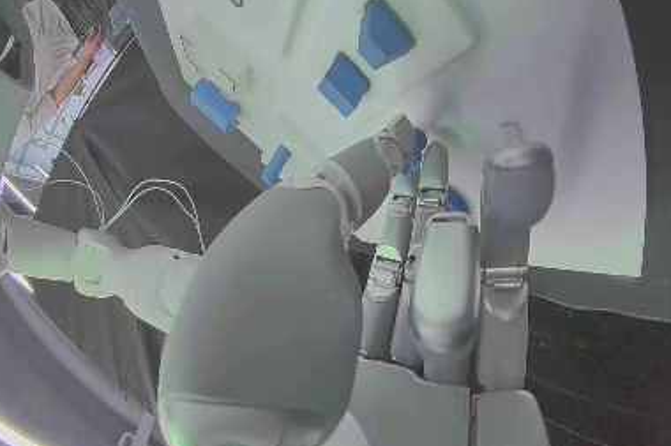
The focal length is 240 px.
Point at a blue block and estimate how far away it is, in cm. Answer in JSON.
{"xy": [384, 37], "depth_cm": 8.5}
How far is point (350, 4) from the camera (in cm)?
9.2
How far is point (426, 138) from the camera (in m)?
0.137
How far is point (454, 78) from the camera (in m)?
0.100
